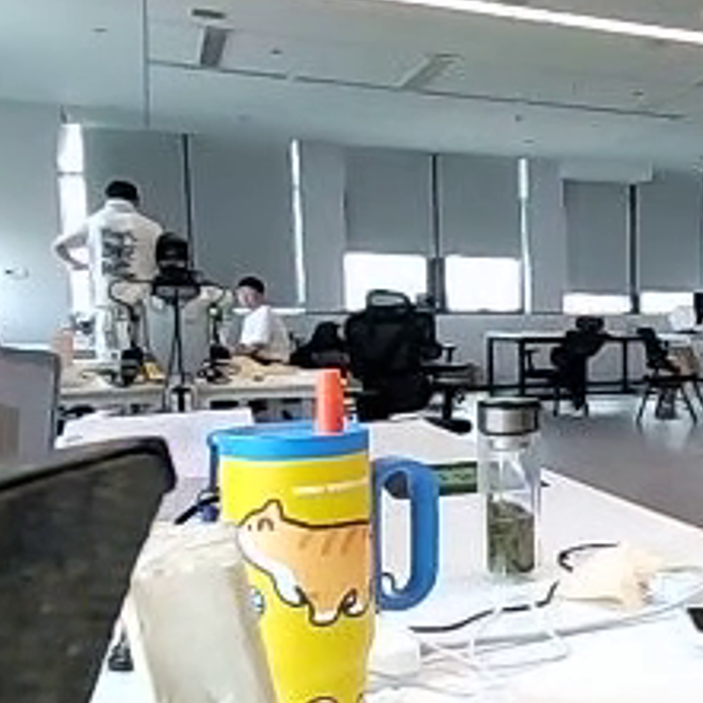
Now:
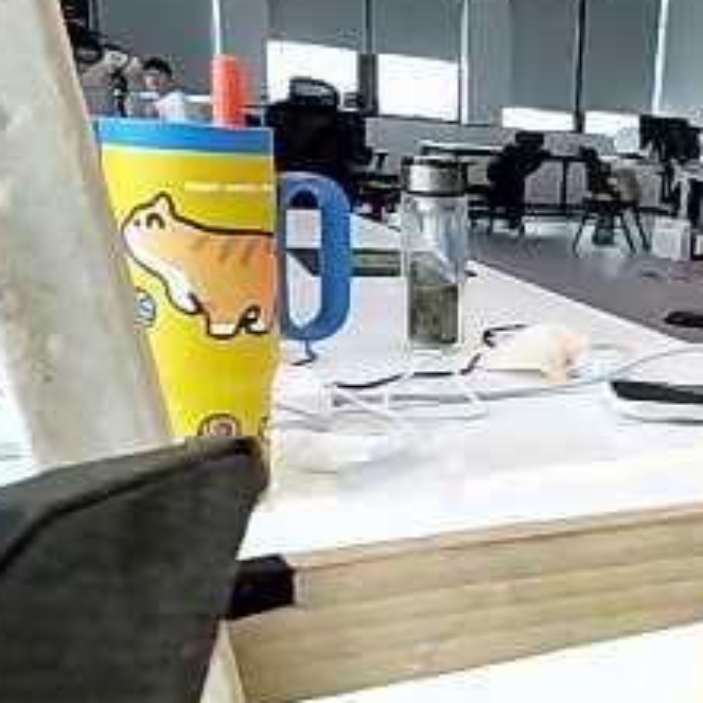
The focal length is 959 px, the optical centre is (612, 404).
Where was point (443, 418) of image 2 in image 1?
[526, 662]
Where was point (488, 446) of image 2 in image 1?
[572, 696]
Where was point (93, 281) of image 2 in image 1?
out of view
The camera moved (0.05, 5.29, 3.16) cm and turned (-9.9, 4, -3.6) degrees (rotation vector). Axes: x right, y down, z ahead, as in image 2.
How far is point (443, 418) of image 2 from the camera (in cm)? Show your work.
In image 1: (526, 662)
Lens distortion: small
Without the rotation = (526, 662) rotated by (9.9, -4, 3.6) degrees = (451, 484)
Shift in y = 484 - 418 = 66 px
Pixels from centre = 484 - 404 = 80 px
Depth = (focal length · move down - pixels from centre · move ahead) / shift = (959 · 5.29 - 80 · 3.16) / 66 = (5073.11 - 252.8) / 66 = 4820.31 / 66 = 73.0 cm
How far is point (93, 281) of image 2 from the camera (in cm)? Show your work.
In image 1: out of view, so can't triangulate
Estimated depth ≈ 12.9 cm
